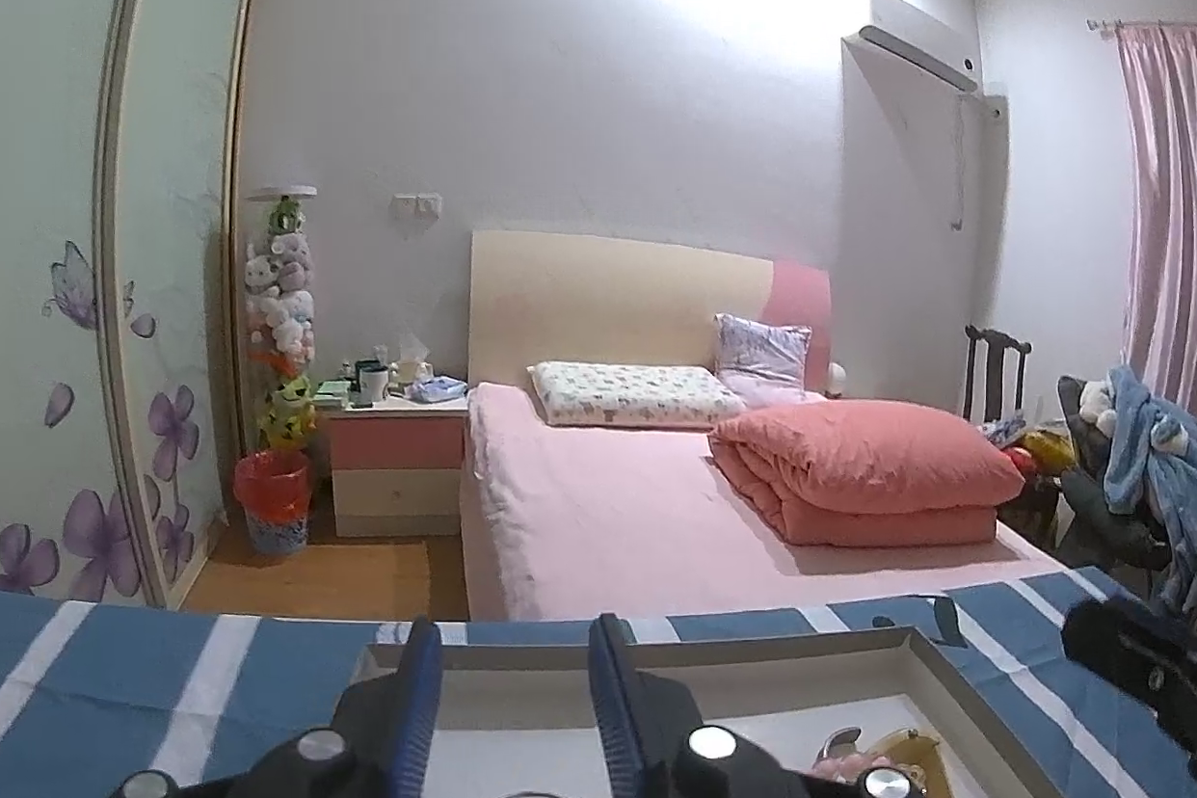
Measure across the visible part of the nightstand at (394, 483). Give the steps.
True size ~ 46.3 cm
Edge pixels: (394, 397), (394, 535)
Size in the image = 535 - 397 = 138 px
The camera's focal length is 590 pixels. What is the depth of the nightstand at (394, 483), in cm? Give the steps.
Depth = focal length * true size / size in the image = 590 * 46.3 / 138 = 197.9 cm
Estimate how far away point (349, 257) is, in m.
1.944
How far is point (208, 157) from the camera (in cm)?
153.7
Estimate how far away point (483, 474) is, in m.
1.485
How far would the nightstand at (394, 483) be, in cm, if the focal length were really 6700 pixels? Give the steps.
Depth = focal length * true size / size in the image = 6700 * 46.3 / 138 = 2247.9 cm
